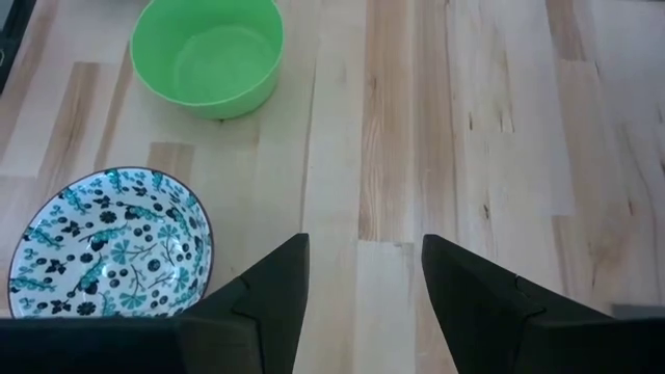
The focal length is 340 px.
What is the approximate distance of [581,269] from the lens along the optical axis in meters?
0.255

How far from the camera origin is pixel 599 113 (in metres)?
0.292

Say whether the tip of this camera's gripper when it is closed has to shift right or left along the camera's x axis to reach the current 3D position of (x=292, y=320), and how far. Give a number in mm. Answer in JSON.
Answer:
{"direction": "left", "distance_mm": 21}

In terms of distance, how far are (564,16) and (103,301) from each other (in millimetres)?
463

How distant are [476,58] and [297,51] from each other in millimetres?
164

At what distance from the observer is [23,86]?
295 mm

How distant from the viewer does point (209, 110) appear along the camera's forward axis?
0.251 metres

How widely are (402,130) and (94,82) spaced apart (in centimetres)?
27.7

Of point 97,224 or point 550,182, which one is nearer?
point 97,224

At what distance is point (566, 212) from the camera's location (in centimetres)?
26.7

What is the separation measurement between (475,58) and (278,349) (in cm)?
31.6

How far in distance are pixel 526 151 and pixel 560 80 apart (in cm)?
8.1

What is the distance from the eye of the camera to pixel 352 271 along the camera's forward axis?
25.4cm

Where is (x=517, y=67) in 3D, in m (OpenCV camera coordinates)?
(0.168, -0.112, 0.305)

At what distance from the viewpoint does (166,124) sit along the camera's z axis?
0.287 meters

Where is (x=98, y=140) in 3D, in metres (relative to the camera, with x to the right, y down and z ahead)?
(-0.200, -0.041, 0.282)

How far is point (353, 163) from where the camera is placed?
27.8 cm

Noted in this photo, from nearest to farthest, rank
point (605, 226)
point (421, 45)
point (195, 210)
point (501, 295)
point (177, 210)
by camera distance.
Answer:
point (501, 295) → point (195, 210) → point (177, 210) → point (605, 226) → point (421, 45)

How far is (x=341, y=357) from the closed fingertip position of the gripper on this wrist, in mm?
162

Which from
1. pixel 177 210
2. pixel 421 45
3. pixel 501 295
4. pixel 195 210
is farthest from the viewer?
pixel 421 45

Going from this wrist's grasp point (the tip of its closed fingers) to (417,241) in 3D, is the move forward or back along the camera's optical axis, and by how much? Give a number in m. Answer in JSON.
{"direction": "forward", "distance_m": 0.151}

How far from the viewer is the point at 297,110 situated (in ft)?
0.955

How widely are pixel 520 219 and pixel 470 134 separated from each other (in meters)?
0.080

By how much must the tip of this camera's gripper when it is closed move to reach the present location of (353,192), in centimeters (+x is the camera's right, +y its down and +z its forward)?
(0.5, -1.6, 16.2)

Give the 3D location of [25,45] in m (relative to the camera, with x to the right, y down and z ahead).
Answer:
(-0.285, -0.133, 0.308)

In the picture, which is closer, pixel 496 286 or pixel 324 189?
pixel 496 286

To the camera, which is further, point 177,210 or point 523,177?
point 523,177
